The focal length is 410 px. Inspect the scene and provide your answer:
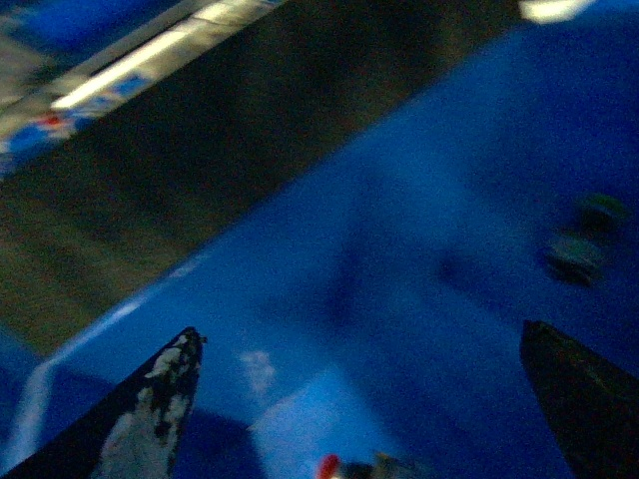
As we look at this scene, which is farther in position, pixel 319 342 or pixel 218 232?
pixel 319 342

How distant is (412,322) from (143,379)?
0.995 ft

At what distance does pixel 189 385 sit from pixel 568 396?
0.082 m

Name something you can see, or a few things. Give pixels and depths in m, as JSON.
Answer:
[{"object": "red button", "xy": [329, 465], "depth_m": 0.269}, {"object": "green button", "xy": [584, 244], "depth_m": 0.308}]

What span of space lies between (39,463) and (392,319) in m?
0.320

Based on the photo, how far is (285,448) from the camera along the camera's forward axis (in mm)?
316

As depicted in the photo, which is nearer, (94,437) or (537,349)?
(94,437)

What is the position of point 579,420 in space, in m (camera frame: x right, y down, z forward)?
(0.051, 0.035, 0.080)

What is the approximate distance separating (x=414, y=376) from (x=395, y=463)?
0.243 feet

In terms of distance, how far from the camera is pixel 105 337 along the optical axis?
9.38 inches

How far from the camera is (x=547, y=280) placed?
326mm

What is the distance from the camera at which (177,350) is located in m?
0.084

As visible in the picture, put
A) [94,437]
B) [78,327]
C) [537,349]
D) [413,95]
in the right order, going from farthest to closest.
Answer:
1. [413,95]
2. [78,327]
3. [537,349]
4. [94,437]

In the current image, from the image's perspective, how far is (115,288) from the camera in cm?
26.3

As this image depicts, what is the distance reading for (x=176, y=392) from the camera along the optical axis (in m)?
0.083

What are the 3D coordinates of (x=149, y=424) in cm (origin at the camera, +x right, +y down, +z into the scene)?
(-3.2, 3.3, 7.4)

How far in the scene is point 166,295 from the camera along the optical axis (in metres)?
0.246

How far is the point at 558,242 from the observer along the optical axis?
1.044 ft
